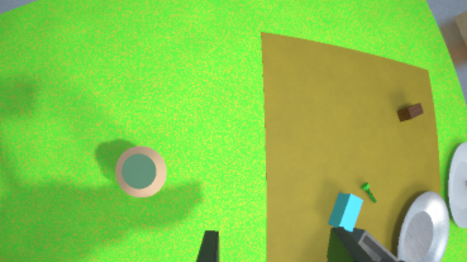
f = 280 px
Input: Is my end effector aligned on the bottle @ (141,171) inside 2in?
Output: No.
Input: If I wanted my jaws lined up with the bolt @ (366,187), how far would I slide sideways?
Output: To line the gripper up with the bolt @ (366,187), it needs to move 19.5cm to the right.
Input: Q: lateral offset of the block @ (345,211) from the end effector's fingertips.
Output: To be in line with the block @ (345,211), the fingertips should slide 14.3cm to the right.
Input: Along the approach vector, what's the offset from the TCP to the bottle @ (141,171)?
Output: Measured along the approach axis, the fingertips are short of the bottle @ (141,171) by 6.7cm.
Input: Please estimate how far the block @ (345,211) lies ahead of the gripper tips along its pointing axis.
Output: The gripper's remaining advance to be level with the block @ (345,211) is 21.3cm.
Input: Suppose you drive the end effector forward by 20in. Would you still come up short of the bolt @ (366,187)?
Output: No.
